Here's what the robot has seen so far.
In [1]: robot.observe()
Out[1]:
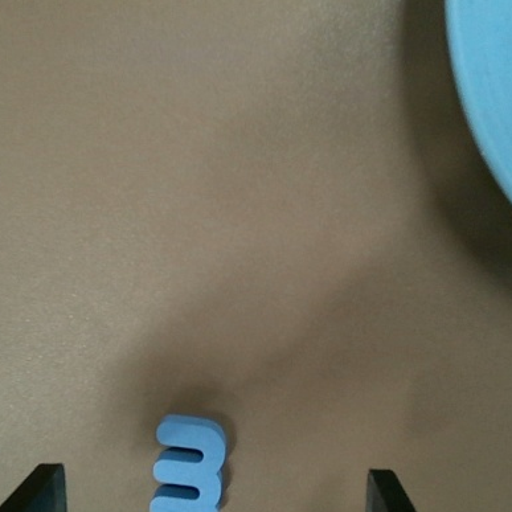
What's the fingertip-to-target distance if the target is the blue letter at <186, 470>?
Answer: roughly 16 mm
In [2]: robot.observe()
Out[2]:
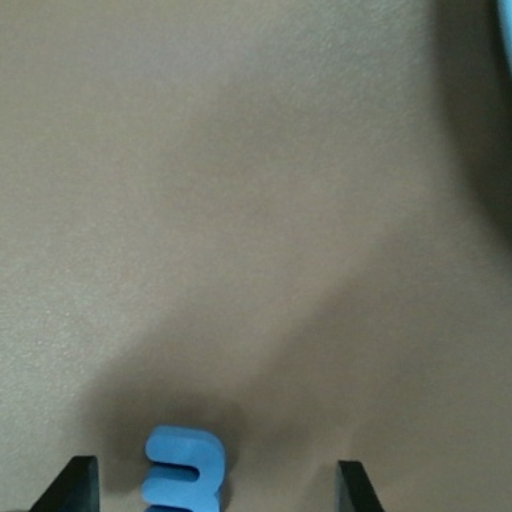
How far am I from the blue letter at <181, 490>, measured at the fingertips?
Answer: roughly 16 mm
